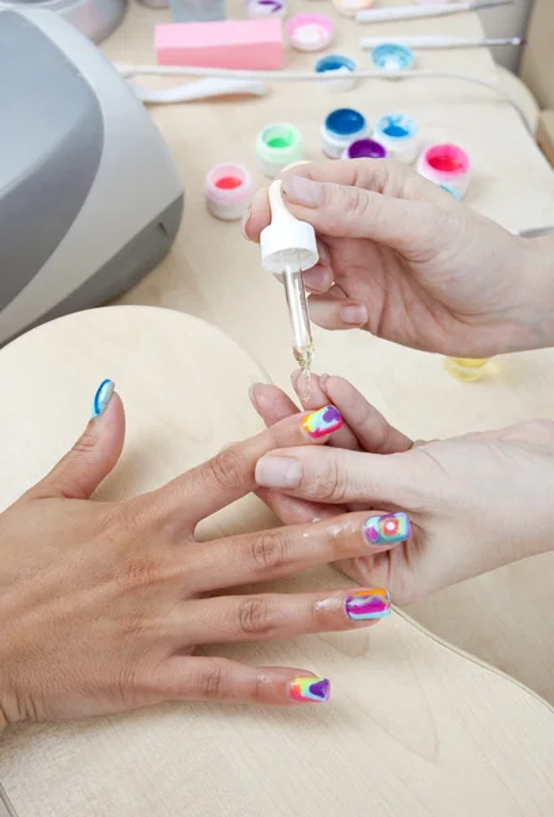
(1) would the nail polish jar near column 227, row 191 be more than 1 centimeter across
True or false?
Solution: true
(2) the depth at the nail polish jar near column 227, row 191 (centimeters)? Round it. Just the number.
Solution: 67
